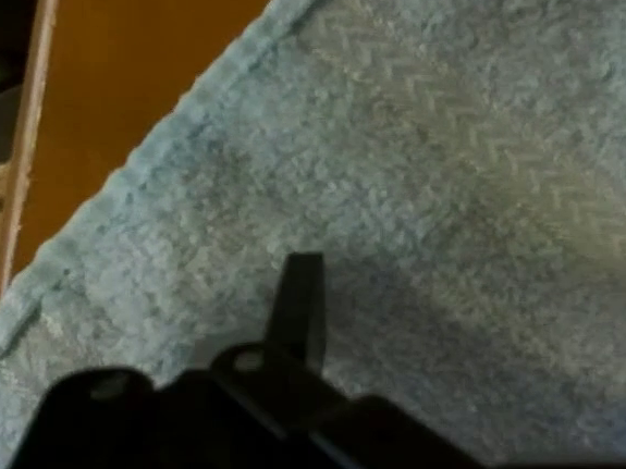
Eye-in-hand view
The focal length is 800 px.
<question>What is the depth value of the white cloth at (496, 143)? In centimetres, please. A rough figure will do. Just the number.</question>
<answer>17</answer>
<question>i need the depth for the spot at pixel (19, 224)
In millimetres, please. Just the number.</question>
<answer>170</answer>
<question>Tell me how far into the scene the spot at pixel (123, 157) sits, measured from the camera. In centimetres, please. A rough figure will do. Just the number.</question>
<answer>17</answer>
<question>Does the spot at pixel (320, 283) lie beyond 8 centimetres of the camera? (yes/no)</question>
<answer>Yes.</answer>
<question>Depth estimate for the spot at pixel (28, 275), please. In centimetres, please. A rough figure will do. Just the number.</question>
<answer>17</answer>
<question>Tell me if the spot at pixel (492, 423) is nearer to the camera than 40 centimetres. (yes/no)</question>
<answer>Yes.</answer>
